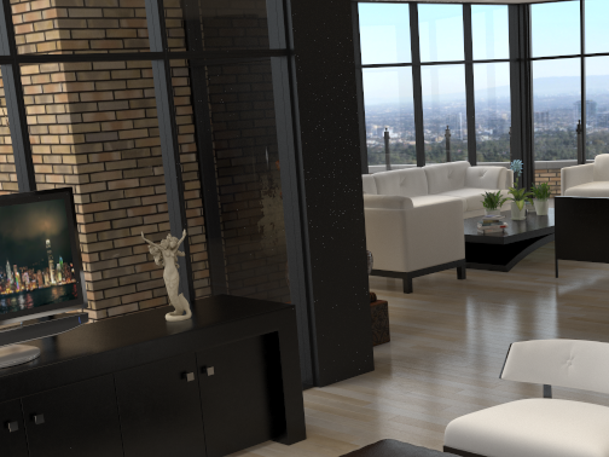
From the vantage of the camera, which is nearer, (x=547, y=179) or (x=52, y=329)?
(x=52, y=329)

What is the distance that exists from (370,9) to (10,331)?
845cm

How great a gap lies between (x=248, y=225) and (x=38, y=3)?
1.68 meters

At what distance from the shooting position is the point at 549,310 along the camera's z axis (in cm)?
840

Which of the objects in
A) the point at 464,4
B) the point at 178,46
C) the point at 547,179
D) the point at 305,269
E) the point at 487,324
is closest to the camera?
the point at 178,46

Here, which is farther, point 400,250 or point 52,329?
point 400,250

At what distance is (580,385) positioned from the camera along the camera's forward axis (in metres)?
4.58

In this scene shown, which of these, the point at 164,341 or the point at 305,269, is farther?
the point at 305,269

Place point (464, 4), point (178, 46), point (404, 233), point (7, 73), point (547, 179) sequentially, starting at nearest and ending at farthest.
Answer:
point (7, 73)
point (178, 46)
point (404, 233)
point (464, 4)
point (547, 179)

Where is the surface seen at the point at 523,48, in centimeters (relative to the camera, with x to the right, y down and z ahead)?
(289, -234, 1425)

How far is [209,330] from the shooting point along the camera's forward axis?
520 centimetres

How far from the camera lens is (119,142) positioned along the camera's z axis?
5760mm

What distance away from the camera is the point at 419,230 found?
31.4 feet

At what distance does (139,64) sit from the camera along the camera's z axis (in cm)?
583

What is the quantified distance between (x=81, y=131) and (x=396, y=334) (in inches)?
127

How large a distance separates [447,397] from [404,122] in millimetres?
7115

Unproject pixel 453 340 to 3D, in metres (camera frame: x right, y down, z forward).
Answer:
(1.08, 0.80, 7.63)

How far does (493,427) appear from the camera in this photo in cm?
427

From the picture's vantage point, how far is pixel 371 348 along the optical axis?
6.94 m

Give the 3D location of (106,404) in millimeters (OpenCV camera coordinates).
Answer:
(-908, 810, 4934)

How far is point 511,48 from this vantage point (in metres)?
14.3

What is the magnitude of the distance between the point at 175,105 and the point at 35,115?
82 centimetres

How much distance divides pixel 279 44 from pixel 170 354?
222 cm
